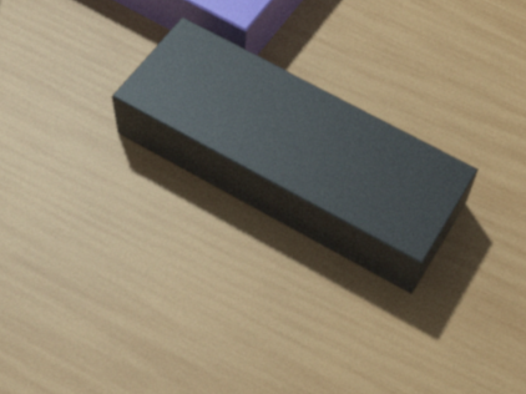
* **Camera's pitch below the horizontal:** 59°
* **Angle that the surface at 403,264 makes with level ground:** 90°
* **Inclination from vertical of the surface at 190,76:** 90°
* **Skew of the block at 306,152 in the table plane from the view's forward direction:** 60°
